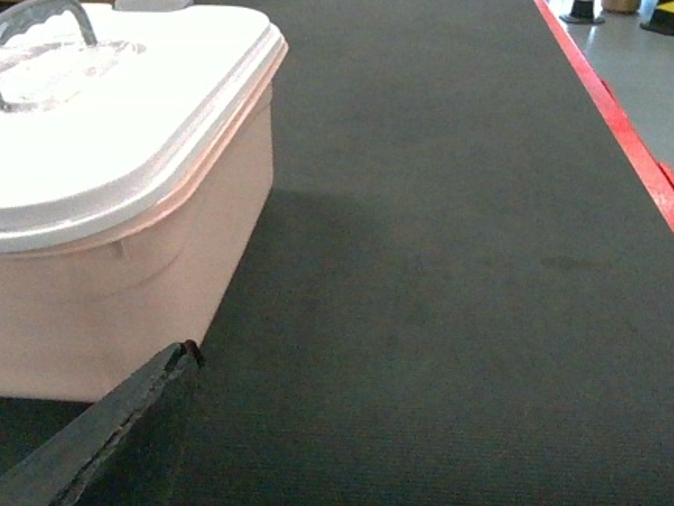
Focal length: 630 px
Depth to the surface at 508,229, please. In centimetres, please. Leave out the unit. 53.1
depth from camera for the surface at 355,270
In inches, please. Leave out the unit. 19.3
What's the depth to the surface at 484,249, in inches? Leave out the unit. 20.0
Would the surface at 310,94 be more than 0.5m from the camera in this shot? Yes.
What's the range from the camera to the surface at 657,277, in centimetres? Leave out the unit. 46.4
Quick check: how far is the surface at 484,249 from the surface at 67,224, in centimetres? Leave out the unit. 33.5
